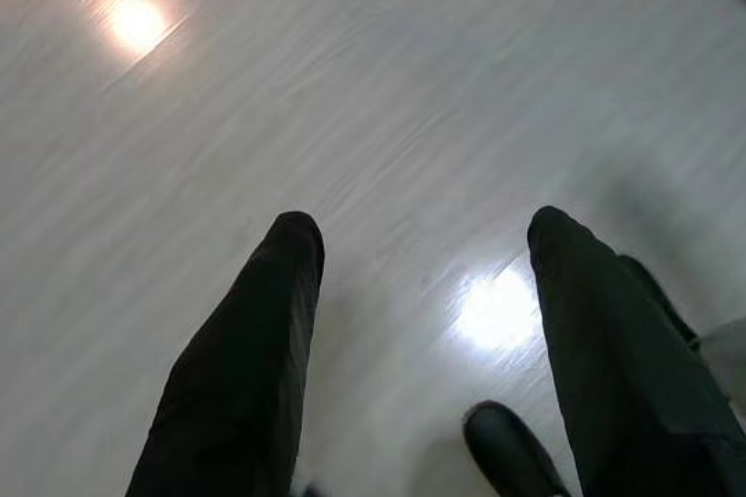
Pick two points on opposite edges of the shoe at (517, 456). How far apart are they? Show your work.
Actual size ≈ 6.0 cm
Endpoints: (487, 477), (538, 442)
Size in the image = √((538 − 487)² + (477 − 442)²) = 62 px
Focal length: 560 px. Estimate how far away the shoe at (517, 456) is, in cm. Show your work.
Depth = focal length × actual size ÷ size in the image = 560 × 6.0 ÷ 62 = 54.2 cm
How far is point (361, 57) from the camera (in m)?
0.712
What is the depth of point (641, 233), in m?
0.600
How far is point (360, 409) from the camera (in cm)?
59.6
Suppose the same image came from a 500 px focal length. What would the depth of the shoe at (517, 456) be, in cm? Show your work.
Depth = focal length × actual size ÷ size in the image = 500 × 6.0 ÷ 62 = 48.4 cm
